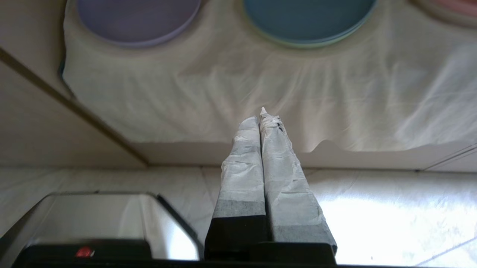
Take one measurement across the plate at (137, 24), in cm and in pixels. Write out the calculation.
Real size ≈ 16.1 cm
Edges: (83, 24), (189, 24)
Apparent size = 189 - 83 = 106 px
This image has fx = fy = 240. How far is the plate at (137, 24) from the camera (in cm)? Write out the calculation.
Distance from the camera = focal length · real size / apparent size = 240 · 16.1 / 106 = 36.5 cm
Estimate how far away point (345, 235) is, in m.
0.673
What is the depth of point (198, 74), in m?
0.361
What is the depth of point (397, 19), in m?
0.343
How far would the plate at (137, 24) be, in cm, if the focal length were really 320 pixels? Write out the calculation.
Distance from the camera = focal length · real size / apparent size = 320 · 16.1 / 106 = 48.6 cm
